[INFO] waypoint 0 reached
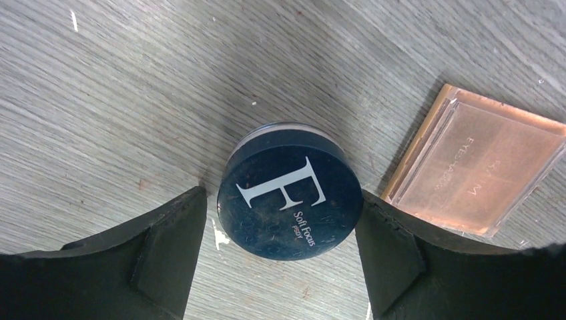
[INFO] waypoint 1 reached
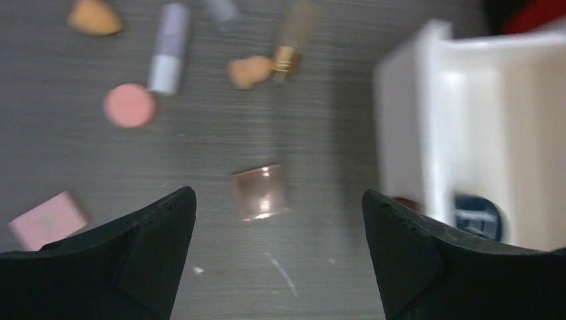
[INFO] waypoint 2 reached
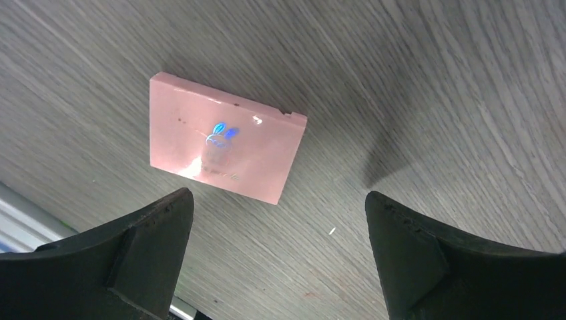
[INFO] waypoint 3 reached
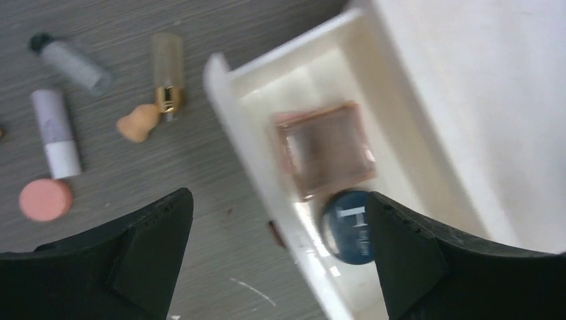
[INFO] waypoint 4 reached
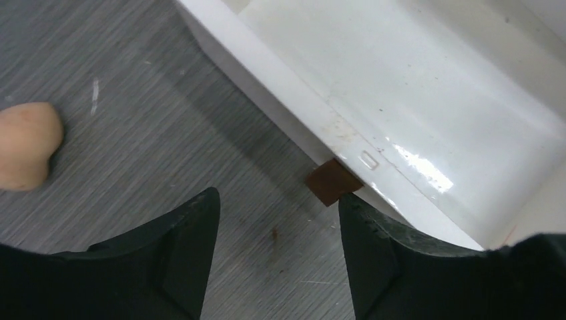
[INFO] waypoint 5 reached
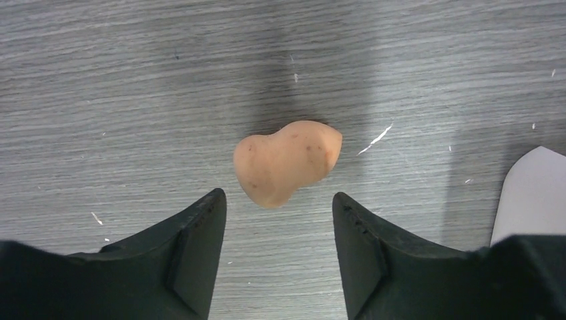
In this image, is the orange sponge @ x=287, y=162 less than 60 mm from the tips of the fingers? Yes
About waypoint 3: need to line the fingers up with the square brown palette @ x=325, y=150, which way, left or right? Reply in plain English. To center on the square brown palette @ x=325, y=150, the arm must translate right.
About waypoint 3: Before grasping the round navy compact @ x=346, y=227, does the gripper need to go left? No
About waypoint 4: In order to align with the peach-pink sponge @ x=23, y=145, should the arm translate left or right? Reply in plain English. Relative to the end effector, the peach-pink sponge @ x=23, y=145 falls on the left.
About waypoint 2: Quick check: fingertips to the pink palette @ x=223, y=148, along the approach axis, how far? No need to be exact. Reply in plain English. Measured along the approach axis, the fingertips are short of the pink palette @ x=223, y=148 by 15 mm.
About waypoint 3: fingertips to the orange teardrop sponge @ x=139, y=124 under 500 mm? Yes
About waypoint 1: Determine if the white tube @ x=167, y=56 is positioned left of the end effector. Yes
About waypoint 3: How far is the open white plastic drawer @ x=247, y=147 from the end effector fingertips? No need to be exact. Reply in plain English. The straight-line distance between the gripper tips and the open white plastic drawer @ x=247, y=147 is 54 mm.
